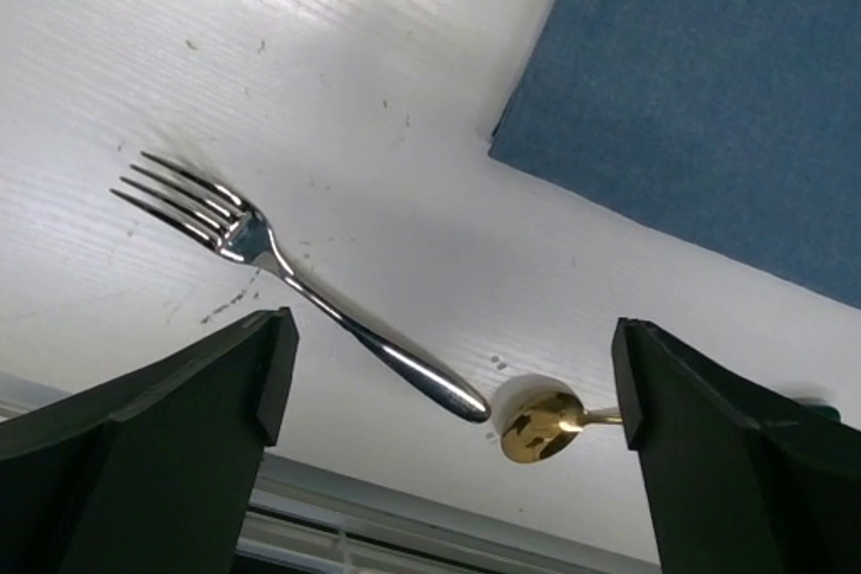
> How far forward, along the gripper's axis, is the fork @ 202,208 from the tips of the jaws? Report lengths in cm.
10.2 cm
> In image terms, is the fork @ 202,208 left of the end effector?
yes
